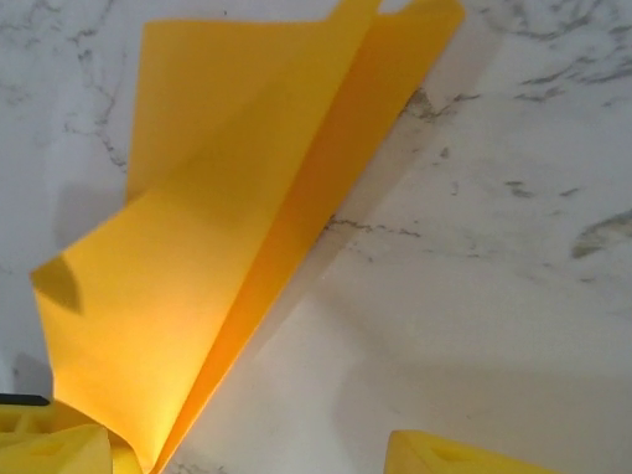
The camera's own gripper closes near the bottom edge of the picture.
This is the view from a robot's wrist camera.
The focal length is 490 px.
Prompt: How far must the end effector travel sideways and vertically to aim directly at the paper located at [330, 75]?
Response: 1.7 centimeters to the right and 6.5 centimeters up

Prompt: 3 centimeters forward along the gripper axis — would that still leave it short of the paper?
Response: Yes

